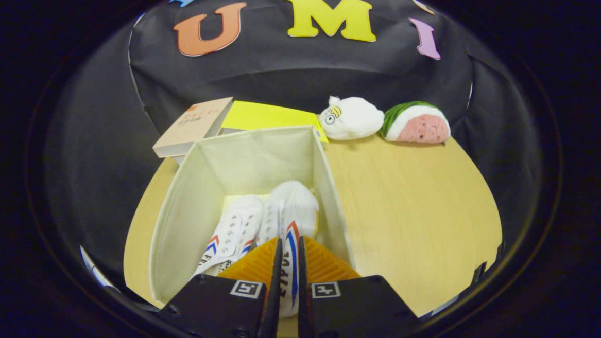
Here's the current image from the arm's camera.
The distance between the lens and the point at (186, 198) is 18.3 cm.
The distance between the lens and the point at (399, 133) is 42.4 cm.
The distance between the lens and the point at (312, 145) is 25.5 cm.
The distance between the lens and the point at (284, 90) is 57.1 cm.
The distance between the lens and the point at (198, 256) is 17.0 cm.
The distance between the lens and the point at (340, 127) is 42.0 cm.
